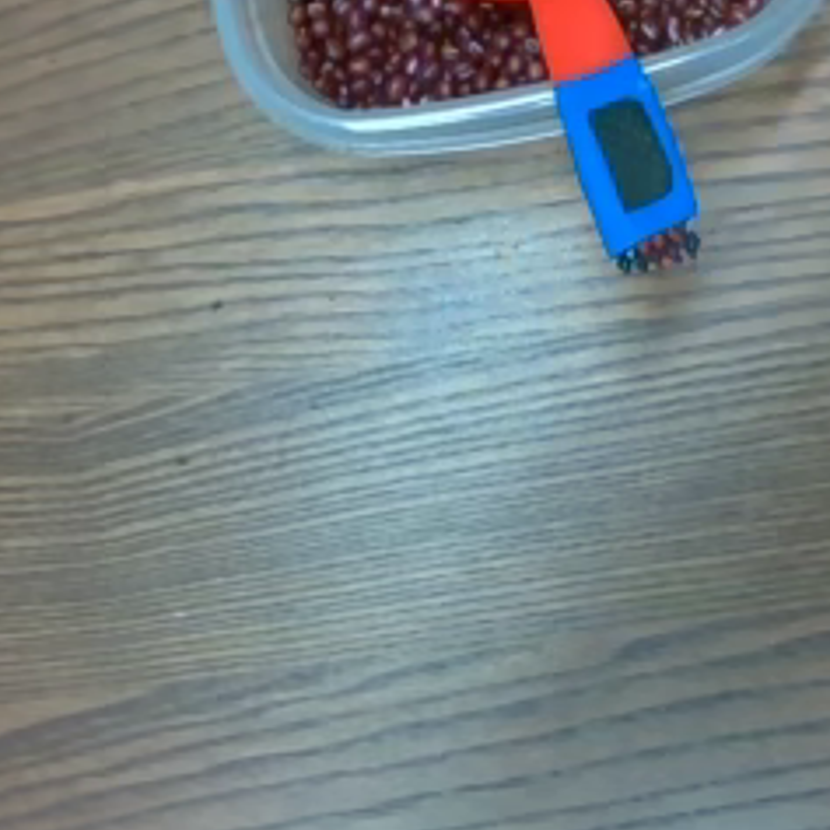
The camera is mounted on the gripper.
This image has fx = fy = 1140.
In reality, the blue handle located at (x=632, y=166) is 2 centimeters wide.
